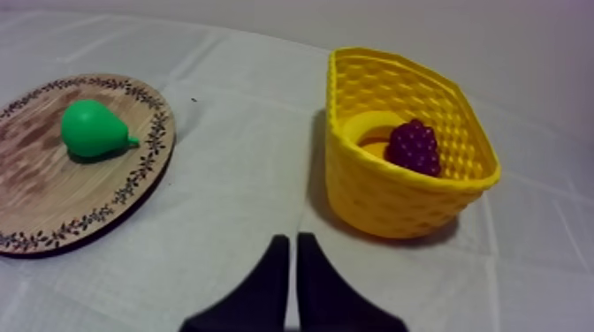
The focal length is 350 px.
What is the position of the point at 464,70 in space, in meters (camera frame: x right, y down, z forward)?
(0.300, -0.186, 0.587)

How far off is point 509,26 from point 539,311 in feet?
1.615

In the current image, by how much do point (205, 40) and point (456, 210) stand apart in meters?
0.488

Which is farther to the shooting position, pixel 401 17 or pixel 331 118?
pixel 401 17

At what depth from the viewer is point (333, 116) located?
0.282 metres

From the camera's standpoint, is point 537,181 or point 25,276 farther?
point 537,181

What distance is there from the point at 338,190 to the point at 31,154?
1.168 ft

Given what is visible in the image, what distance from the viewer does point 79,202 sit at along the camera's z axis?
0.922 feet

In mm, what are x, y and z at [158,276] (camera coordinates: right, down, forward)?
(-124, 92, 258)

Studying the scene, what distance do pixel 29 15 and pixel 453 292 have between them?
970 mm

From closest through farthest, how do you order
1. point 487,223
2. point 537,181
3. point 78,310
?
1. point 78,310
2. point 487,223
3. point 537,181

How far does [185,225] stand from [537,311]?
38.8 cm

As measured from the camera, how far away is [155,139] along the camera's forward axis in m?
0.354

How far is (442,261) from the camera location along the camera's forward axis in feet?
1.075

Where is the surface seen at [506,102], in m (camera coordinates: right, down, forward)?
(0.404, -0.131, 0.605)

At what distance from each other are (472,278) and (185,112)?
15.31 inches

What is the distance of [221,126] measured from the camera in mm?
406

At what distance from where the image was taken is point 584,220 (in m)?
0.431

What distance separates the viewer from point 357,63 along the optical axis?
406 millimetres

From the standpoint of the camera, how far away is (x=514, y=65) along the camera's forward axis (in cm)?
55.9

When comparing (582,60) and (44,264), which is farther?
(582,60)

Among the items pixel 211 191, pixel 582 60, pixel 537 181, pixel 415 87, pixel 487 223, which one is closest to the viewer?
pixel 211 191

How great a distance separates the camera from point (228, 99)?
17.63 inches
